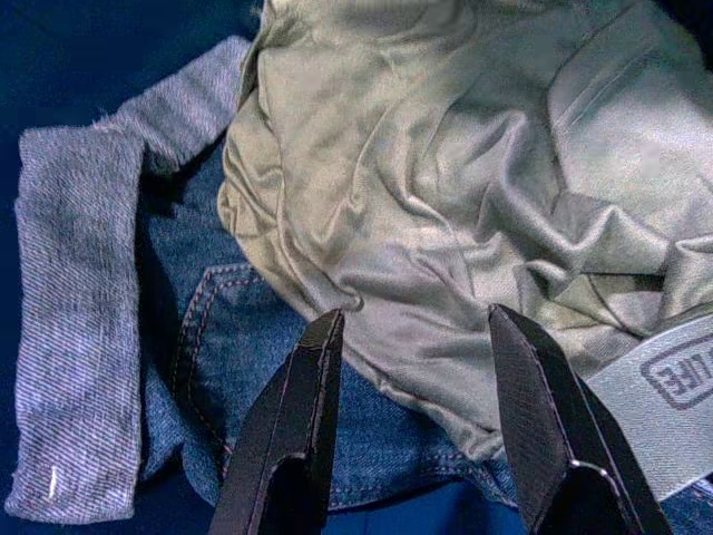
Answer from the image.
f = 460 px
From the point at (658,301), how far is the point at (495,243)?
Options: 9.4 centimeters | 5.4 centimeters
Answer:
5.4 centimeters
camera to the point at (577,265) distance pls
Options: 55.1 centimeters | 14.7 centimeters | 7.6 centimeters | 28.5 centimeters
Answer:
14.7 centimeters
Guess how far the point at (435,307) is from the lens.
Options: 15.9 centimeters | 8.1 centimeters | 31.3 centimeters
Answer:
15.9 centimeters
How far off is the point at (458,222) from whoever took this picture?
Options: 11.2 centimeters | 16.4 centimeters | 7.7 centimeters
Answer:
16.4 centimeters
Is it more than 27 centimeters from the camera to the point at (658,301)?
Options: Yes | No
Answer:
No
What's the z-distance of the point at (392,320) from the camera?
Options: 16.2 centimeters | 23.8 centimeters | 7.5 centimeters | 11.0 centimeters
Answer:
16.2 centimeters
